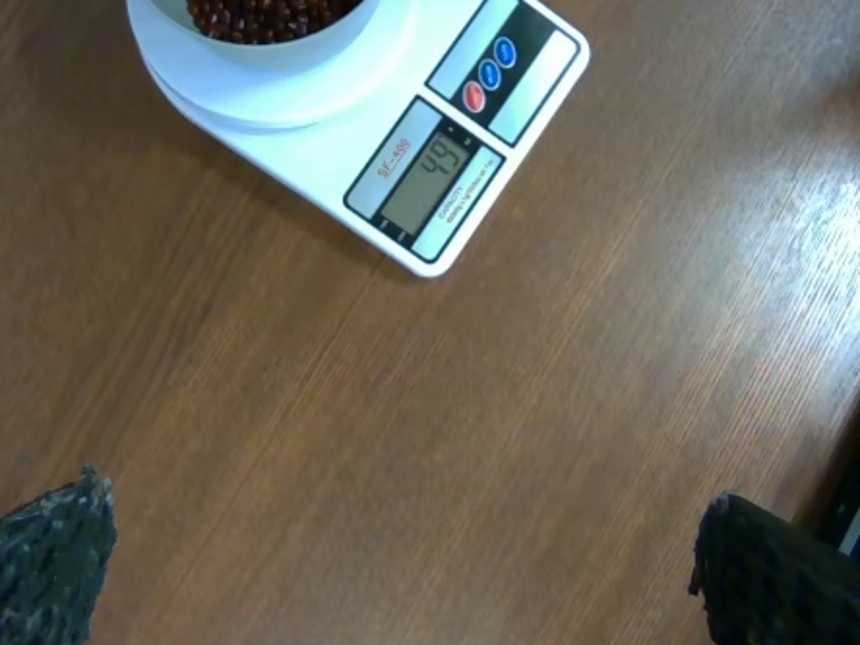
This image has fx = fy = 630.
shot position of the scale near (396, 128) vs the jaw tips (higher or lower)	higher
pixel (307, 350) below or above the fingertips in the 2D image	above
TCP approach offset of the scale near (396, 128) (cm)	25
